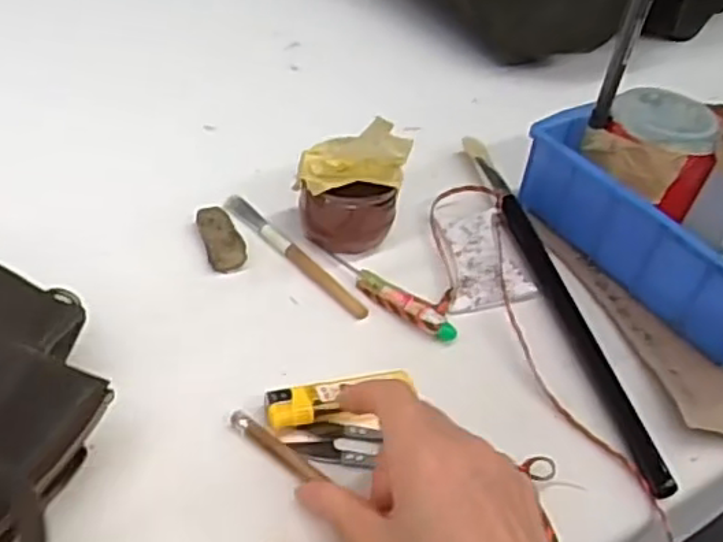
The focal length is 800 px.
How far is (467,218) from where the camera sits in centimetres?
53.7

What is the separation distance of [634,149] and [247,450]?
0.316m

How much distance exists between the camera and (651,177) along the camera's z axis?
0.520m

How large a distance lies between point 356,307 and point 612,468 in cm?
16.5

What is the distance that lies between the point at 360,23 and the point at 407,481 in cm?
53.0

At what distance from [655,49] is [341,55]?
13.14 inches

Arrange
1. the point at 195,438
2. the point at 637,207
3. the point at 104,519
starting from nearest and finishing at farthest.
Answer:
the point at 104,519, the point at 195,438, the point at 637,207

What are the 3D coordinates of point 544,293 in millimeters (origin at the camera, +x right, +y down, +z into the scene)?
(113, 14, 497)

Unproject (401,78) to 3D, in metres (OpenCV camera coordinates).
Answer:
(0.035, -0.166, 0.693)

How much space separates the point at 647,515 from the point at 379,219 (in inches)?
8.91

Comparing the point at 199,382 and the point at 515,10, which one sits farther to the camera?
the point at 515,10

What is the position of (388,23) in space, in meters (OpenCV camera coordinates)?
(0.025, -0.230, 0.746)

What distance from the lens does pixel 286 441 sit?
15.74 inches

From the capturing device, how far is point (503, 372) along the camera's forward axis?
0.450 metres

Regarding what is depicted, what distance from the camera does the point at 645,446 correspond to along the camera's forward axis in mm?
418

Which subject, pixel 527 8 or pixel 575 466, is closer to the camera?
pixel 575 466

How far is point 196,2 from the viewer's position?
75.6 centimetres

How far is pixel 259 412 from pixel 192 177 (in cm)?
20.7

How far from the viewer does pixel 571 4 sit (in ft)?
2.293

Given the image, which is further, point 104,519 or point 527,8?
point 527,8

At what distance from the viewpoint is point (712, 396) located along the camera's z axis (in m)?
0.452

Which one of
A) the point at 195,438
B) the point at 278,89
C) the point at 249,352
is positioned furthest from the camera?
the point at 278,89

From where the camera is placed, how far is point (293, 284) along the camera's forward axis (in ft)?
1.578
